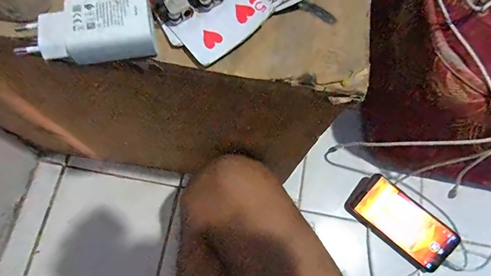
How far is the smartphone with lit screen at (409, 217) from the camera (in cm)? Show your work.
Endpoints: (356, 185), (446, 258)
Real size ≈ 18.7 cm
Apparent size = √((446 - 356)² + (258 - 185)²) = 116 px
Focal length ≈ 320 px
Distance = focal length · real size / apparent size = 320 · 18.7 / 116 = 51.6 cm
